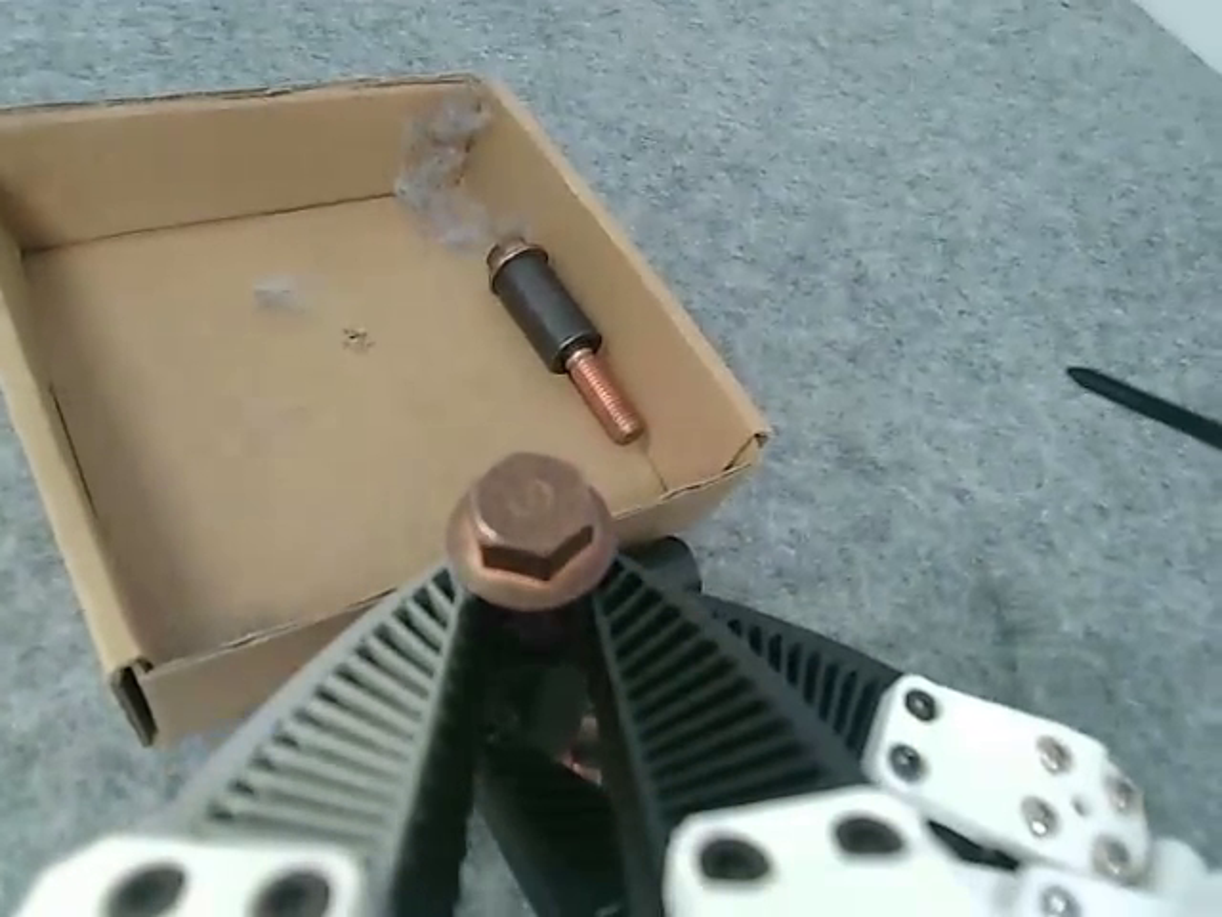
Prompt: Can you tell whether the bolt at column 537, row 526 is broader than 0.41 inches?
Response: yes

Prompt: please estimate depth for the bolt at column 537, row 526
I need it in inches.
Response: Roughly 4.3 inches from the viewpoint.

